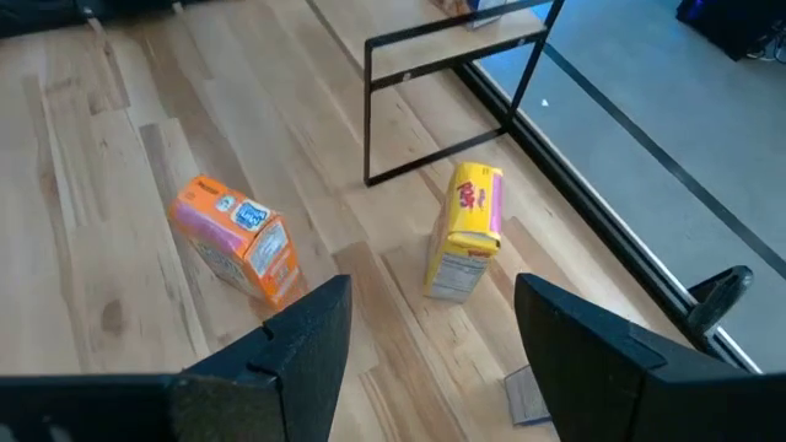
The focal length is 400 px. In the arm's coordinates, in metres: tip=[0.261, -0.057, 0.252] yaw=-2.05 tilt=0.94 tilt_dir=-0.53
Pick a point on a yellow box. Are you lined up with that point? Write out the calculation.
Yellow box: pixel (467, 233)
Spot straight below the gripper: (391, 416)
Error right in the picture: about 0.048 m
Error up in the picture: about 0.106 m
Picture right, in the arm's axes = (cos(yaw), sin(yaw)) = (cos(-2.05), sin(-2.05)) = (-0.461, -0.887)
Picture up, in the arm's axes = (-sin(yaw), cos(yaw)) = (0.887, -0.461)
Move = error right * picture right + error up * picture up = 0.048 * (-0.461, -0.887) + 0.106 * (0.887, -0.461) = (0.072, -0.091) m
New position = tip + move = (0.261, -0.057) + (0.072, -0.091) = (0.333, -0.148) m
Distance to move = sqrt(0.072^2 + (-0.091)^2) = 0.116 m
Lined up (within 0.02 m)? 0.116 >= 0.02, so no
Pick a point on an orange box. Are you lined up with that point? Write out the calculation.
Orange box: pixel (236, 240)
Spot straight below the gripper: (391, 416)
Error right in the picture: about -0.112 m
Error up in the picture: about 0.093 m
Picture right, in the arm's axes = (cos(yaw), sin(yaw)) = (cos(-2.05), sin(-2.05)) = (-0.461, -0.887)
Picture up, in the arm's axes = (-sin(yaw), cos(yaw)) = (0.887, -0.461)
Move = error right * picture right + error up * picture up = -0.112 * (-0.461, -0.887) + 0.093 * (0.887, -0.461) = (0.134, 0.056) m
New position = tip + move = (0.261, -0.057) + (0.134, 0.056) = (0.395, -0.001) m
Distance to move = sqrt(0.134^2 + 0.056^2) = 0.145 m
Lined up (within 0.02 m)? 0.145 >= 0.02, so no
